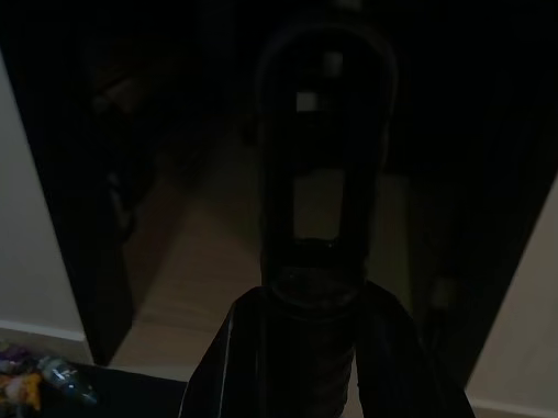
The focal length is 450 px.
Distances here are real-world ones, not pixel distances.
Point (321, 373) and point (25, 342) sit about 78.8 centimeters from each other.
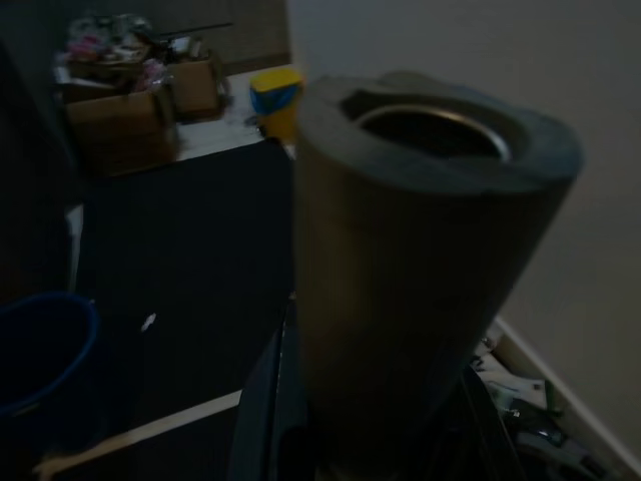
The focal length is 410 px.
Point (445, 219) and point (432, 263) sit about 0.6 centimeters from each other.
